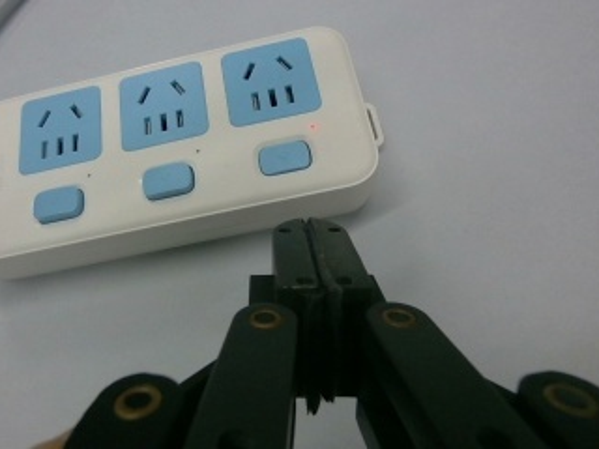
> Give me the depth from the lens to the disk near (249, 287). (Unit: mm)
I don't see any disk in this image.
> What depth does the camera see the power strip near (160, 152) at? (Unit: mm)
around 147 millimetres
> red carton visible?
no
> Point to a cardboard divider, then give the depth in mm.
I can't answer that: there isn't a cardboard divider in the photo.
